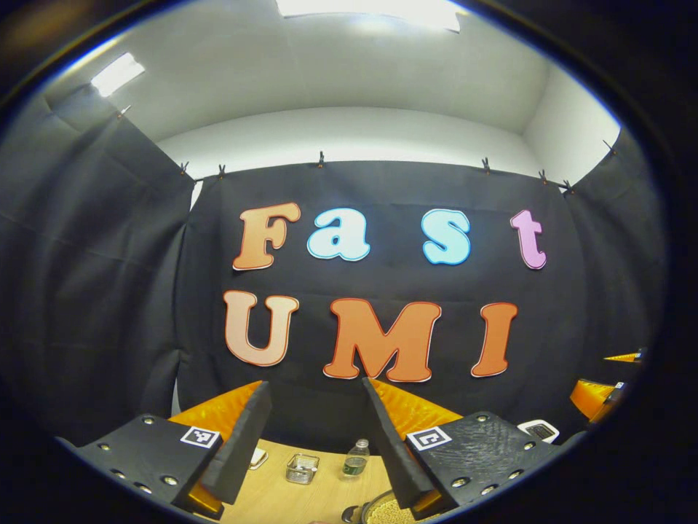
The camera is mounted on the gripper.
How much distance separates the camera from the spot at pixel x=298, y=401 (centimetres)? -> Somewhere near 71.3 centimetres.
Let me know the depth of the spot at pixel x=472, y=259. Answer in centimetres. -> The depth is 71.7 centimetres.
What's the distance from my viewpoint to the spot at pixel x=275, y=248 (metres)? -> Its depth is about 0.834 metres.
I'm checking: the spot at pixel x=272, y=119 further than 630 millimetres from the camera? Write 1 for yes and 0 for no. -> 1
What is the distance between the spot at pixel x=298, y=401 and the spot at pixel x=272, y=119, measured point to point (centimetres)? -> The distance is about 207.9 centimetres.
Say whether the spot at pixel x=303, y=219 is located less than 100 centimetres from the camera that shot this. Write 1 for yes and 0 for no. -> 1
